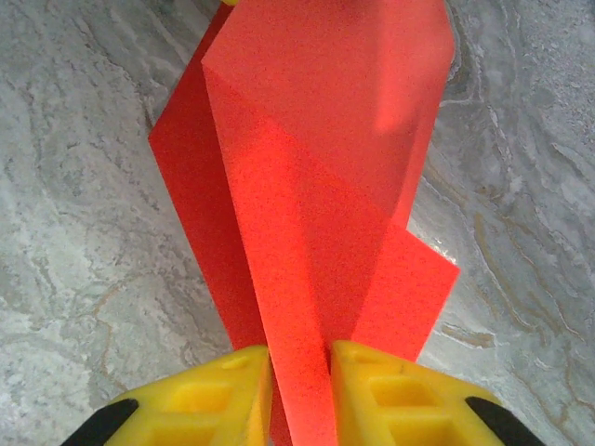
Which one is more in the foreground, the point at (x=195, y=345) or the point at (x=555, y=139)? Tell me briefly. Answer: The point at (x=195, y=345), by the look of it.
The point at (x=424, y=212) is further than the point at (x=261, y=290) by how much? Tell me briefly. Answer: Looks like 2.4 inches.
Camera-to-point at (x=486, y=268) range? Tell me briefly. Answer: 5.8 inches or so.
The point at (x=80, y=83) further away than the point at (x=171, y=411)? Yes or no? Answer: yes
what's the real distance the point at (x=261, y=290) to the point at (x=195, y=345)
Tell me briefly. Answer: Estimated: 1.7 inches.
